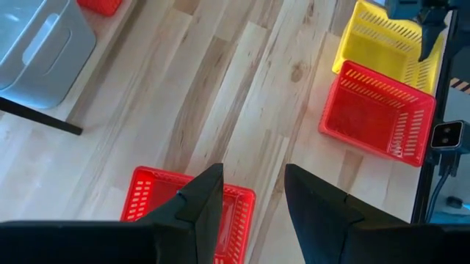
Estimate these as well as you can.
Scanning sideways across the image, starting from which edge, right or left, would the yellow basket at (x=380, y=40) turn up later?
Left
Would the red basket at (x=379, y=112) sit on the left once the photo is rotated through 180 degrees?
Yes
